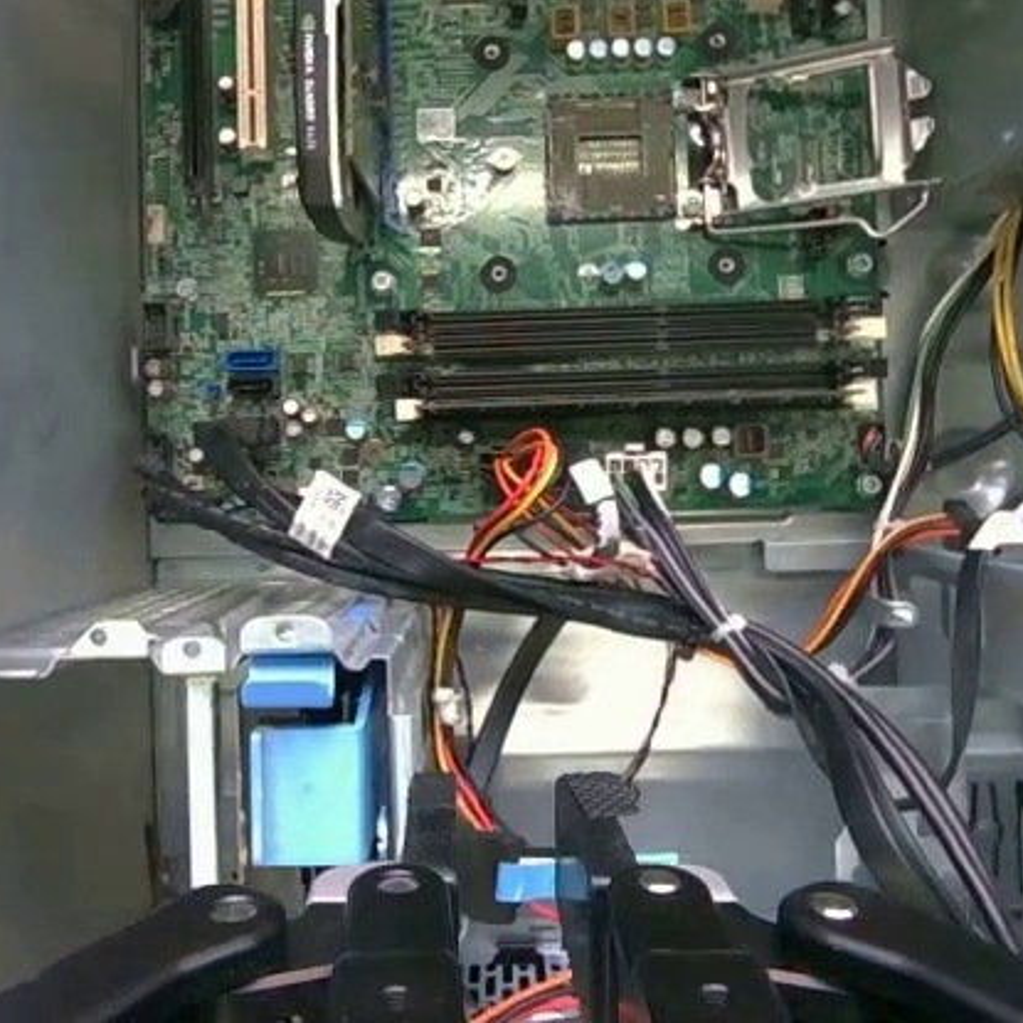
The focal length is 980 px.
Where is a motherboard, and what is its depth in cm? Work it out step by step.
Pixel: (511, 141)
Edges: (146, 179), (893, 179)
Apparent size = 893 - 146 = 747 px
Real size ≈ 24.2 cm
Depth = focal length · real size / apparent size = 980 · 24.2 / 747 = 31.7 cm
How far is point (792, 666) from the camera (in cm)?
26.0
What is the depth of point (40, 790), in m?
0.251
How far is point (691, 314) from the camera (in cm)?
31.6
